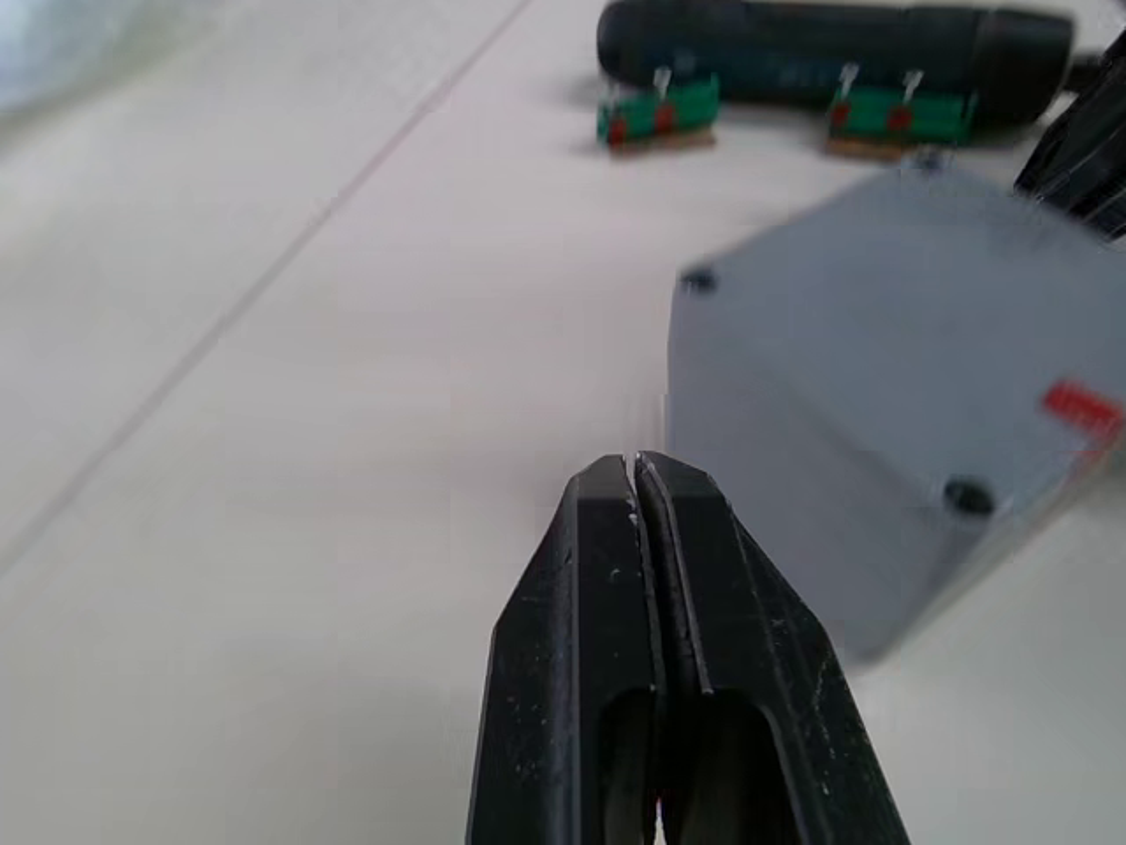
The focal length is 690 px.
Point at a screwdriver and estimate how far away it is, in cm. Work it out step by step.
Pixel: (829, 44)
Edges: (598, 54), (1067, 72)
Span in pixels = √((1067 - 598)² + (72 - 54)²) = 469 px
True span ≈ 16.8 cm
Distance = focal length · true span / span in pixels = 690 · 16.8 / 469 = 24.7 cm
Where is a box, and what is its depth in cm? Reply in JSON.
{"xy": [843, 404], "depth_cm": 11.5}
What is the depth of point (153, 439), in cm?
19.4
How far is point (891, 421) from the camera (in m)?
0.112
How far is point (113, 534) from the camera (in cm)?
17.6
